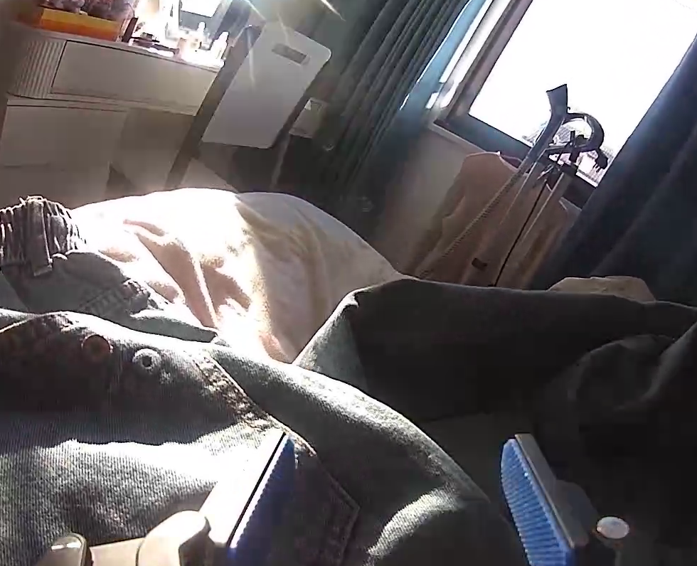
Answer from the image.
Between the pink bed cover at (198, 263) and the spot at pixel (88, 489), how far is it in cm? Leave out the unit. 25.8
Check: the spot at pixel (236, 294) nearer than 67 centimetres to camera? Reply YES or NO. YES.
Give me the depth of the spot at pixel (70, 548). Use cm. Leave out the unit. 6.0
